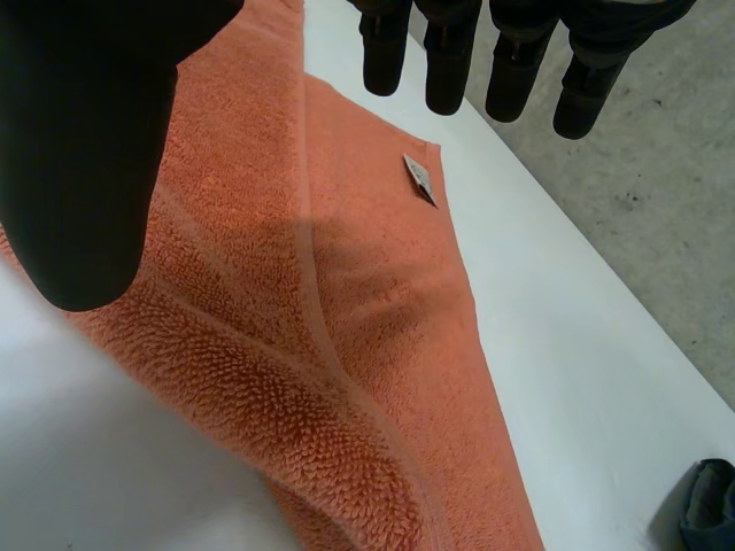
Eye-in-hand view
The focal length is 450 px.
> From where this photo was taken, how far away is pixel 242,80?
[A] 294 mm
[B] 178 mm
[A]
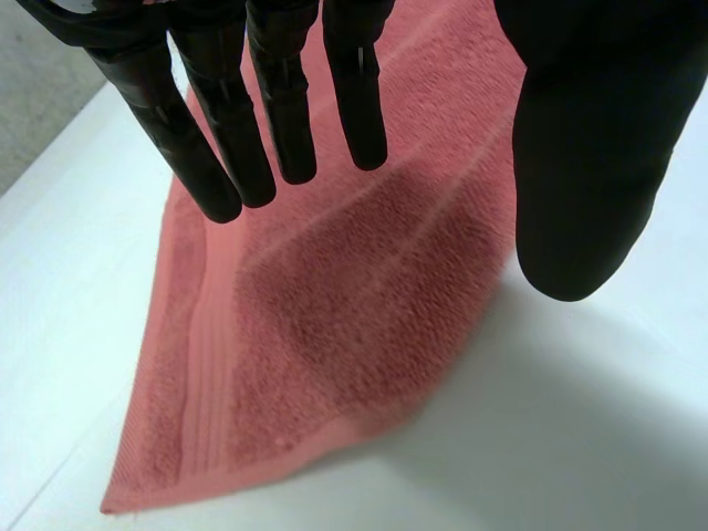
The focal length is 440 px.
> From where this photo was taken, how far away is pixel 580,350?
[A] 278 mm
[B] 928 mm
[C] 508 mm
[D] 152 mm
[D]
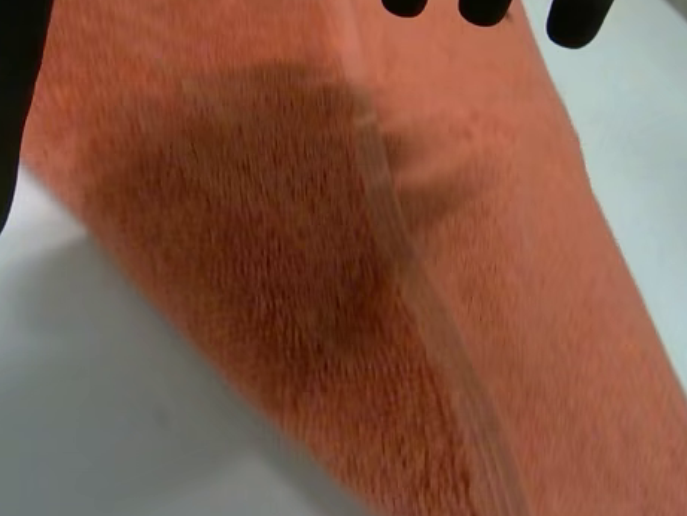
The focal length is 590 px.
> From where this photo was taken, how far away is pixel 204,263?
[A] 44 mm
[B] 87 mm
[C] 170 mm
[C]
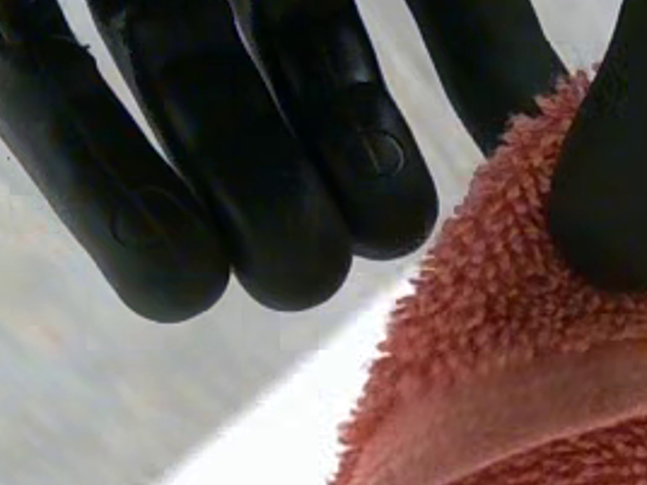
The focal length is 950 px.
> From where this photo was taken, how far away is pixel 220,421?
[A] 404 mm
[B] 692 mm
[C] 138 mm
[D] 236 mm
[B]
